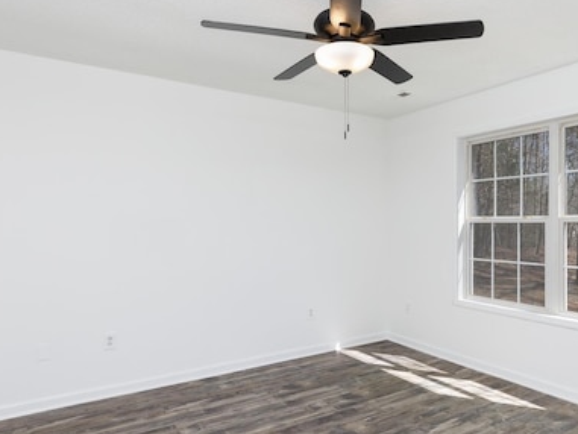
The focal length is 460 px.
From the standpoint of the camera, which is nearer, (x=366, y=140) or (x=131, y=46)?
(x=131, y=46)

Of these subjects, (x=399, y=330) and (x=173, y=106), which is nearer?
(x=173, y=106)

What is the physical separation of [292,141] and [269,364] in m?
2.26

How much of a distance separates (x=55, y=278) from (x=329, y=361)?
250 cm

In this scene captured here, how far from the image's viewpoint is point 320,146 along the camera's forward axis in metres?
5.00

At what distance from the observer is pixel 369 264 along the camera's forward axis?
17.2 feet

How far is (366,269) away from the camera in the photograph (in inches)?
206

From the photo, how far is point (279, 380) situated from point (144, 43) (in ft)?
9.51

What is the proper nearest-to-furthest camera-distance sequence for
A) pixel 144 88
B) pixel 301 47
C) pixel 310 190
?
pixel 301 47 < pixel 144 88 < pixel 310 190

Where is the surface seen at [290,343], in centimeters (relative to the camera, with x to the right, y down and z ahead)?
(4, 131, 476)

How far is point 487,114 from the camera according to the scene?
4058 millimetres

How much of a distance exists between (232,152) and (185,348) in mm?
1849

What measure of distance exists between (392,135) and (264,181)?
5.56 ft

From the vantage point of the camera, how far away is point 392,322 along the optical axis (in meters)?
5.26

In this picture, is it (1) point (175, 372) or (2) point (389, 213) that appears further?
(2) point (389, 213)

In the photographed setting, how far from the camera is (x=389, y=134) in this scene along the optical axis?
5.37m

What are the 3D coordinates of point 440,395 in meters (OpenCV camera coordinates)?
(1.24, 1.46, 3.55)

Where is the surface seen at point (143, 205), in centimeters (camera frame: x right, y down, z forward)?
(-120, -9, 418)

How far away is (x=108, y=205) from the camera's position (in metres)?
4.06

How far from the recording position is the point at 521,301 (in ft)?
12.7

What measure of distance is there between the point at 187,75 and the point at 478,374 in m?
3.69

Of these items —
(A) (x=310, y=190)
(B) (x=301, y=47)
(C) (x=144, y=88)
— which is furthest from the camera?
(A) (x=310, y=190)

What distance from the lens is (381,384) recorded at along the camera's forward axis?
3869 mm
